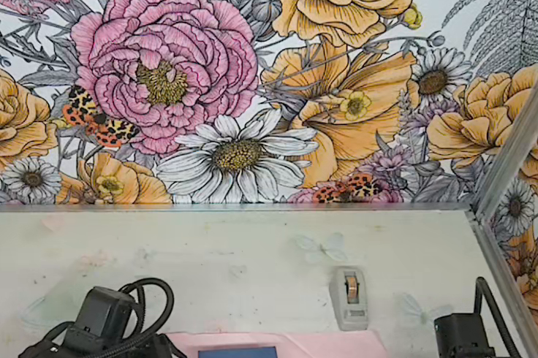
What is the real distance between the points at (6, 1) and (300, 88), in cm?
54.5
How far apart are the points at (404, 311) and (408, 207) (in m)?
0.322
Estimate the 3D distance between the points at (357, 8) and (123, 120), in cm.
48.0
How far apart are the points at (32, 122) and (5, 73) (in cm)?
11.6
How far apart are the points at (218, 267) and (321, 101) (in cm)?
38.6
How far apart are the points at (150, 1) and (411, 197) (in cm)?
73.4
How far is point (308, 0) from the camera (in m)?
0.941
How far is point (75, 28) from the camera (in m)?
0.973
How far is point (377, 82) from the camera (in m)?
1.057
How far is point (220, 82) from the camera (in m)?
1.053
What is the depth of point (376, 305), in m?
1.081
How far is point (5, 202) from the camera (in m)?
1.289
